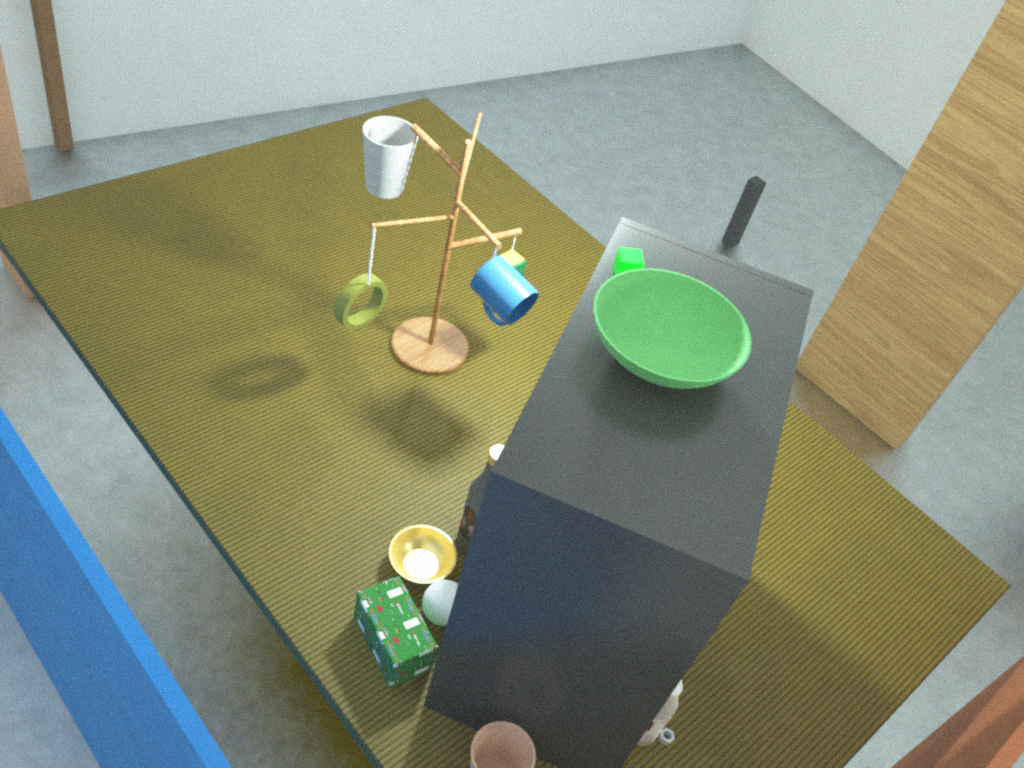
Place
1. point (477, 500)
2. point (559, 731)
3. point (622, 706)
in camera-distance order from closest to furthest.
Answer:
point (622, 706)
point (559, 731)
point (477, 500)

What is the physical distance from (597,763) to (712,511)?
18.95 inches

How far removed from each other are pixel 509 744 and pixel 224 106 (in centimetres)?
272.2

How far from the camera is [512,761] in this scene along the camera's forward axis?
1295 mm

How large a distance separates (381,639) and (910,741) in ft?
4.937

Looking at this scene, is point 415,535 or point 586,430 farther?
point 415,535

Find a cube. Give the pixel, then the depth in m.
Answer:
[628,260], 1.199 m

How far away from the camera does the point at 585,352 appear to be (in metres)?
1.112

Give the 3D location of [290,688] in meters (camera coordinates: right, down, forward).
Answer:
(-0.468, 0.644, 2.031)

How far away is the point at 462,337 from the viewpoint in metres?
1.849

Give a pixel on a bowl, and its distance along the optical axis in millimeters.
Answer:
(671,328), 1164 millimeters

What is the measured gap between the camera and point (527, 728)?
1.280m

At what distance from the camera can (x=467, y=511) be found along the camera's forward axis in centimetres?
146.3

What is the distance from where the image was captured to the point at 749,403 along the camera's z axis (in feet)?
3.630

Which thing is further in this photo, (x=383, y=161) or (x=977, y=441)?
(x=977, y=441)

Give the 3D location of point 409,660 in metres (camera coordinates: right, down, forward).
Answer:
(-0.140, 0.379, 1.316)

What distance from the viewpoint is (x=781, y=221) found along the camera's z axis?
3.636 meters

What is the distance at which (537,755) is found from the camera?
4.329 ft

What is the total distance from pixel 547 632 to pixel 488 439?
0.624 m
